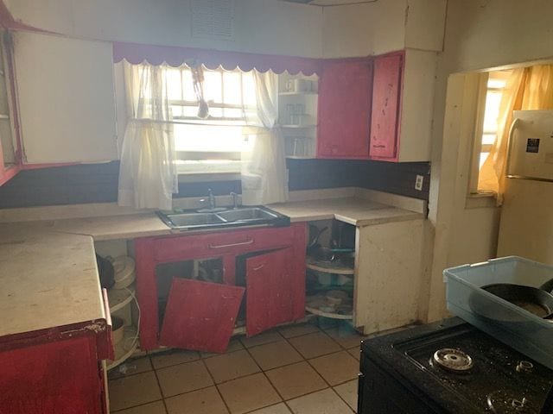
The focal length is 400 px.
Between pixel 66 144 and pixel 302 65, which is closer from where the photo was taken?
pixel 66 144

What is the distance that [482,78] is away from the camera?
9.00 feet

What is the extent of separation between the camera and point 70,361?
1.21m

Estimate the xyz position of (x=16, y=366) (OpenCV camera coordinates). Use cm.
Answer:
(-75, 46, 115)

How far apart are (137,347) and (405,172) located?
220 centimetres

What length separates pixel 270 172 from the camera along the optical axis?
291cm

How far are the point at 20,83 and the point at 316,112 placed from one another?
1847mm

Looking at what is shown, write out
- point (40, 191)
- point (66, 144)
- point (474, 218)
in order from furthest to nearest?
point (474, 218)
point (40, 191)
point (66, 144)

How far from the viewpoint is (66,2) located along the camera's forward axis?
2.07 m

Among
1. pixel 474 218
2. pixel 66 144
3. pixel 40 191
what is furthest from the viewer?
pixel 474 218

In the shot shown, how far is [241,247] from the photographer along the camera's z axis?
252 cm

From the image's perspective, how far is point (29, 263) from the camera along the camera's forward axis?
1725 millimetres

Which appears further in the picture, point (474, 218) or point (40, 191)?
point (474, 218)

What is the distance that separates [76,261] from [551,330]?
5.68ft

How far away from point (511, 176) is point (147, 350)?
2.77 m

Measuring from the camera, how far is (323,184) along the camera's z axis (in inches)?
132

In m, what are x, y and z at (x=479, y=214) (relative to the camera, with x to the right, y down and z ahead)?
(1.51, 0.05, 2.97)

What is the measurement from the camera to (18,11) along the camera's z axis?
1873mm

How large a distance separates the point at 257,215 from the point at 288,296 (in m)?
0.63

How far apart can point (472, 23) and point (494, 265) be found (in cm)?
178

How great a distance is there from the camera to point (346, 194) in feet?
11.4

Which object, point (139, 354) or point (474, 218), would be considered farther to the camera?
point (474, 218)

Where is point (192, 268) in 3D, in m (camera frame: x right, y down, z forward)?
(-0.58, 0.43, 2.76)
